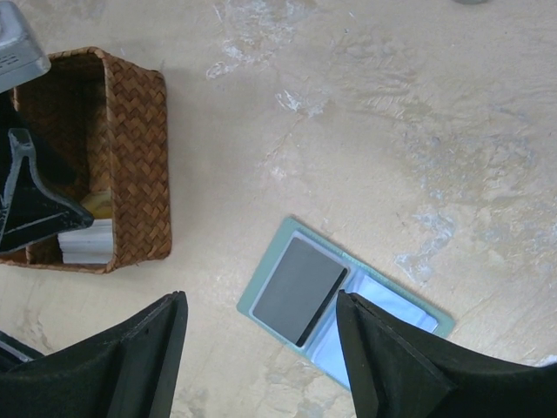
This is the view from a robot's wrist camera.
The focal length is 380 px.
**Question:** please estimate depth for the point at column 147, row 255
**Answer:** 14.0 inches.

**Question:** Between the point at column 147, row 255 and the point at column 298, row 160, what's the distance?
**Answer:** About 6.7 inches apart.

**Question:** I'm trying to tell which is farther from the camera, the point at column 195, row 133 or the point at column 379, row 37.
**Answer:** The farther one is the point at column 195, row 133.

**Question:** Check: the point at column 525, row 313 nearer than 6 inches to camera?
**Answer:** Nope.

